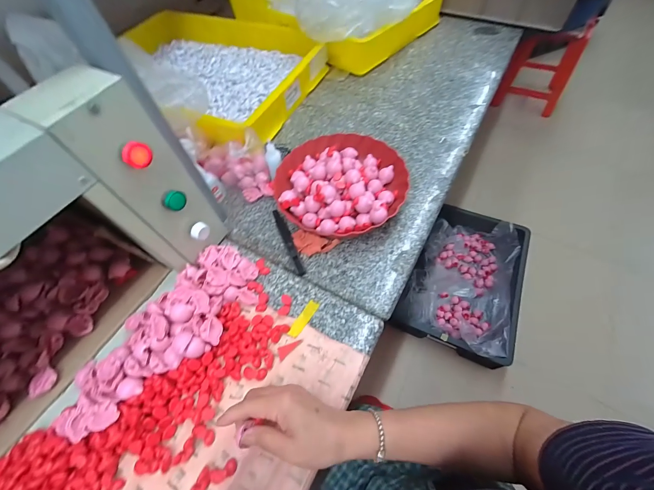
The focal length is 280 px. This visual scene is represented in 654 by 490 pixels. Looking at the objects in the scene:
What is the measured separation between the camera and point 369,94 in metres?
0.740

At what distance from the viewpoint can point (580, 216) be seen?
4.261ft

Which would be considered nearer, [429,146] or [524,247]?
[429,146]

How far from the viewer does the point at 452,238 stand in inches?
49.82

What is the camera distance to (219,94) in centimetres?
75.3

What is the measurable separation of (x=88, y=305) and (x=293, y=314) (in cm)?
31.3

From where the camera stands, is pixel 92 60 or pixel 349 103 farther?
pixel 349 103

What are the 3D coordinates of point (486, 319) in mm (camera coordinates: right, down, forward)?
(626, 293, 1088)

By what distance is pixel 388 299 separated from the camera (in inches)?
17.14

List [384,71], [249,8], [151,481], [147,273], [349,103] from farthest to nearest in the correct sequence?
1. [249,8]
2. [384,71]
3. [349,103]
4. [147,273]
5. [151,481]

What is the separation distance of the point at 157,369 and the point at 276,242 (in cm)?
25.7

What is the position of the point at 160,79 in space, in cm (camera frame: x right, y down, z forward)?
(-29.4, -29.4, 49.2)

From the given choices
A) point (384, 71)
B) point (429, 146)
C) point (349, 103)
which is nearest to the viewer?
point (429, 146)

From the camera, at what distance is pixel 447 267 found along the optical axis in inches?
48.26

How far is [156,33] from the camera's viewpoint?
0.976 m

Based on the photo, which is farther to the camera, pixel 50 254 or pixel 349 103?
pixel 349 103

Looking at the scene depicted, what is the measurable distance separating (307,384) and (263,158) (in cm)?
42.5

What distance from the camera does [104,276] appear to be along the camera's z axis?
44.6cm

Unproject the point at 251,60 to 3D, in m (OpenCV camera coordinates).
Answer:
(-0.228, -0.555, 0.833)

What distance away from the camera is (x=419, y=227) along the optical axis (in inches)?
19.63

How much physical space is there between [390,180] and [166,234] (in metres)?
0.396

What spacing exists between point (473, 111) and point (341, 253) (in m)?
0.498

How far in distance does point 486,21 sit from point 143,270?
1227 millimetres
